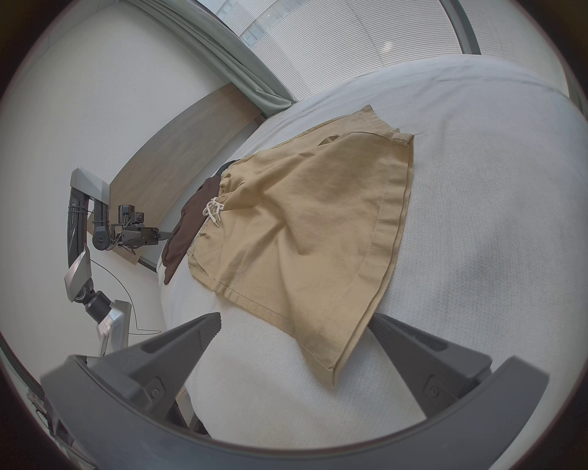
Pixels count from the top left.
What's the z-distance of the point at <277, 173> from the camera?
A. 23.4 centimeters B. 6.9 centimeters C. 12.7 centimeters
A. 23.4 centimeters
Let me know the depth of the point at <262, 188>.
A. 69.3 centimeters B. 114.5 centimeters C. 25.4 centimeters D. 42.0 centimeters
C. 25.4 centimeters
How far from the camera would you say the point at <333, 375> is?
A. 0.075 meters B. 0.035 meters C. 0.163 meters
A. 0.075 meters
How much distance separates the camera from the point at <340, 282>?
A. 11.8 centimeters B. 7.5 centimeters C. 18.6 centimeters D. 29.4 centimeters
A. 11.8 centimeters
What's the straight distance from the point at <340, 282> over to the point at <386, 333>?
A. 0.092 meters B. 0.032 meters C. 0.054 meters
C. 0.054 meters
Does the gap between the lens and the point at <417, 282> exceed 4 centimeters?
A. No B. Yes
B. Yes
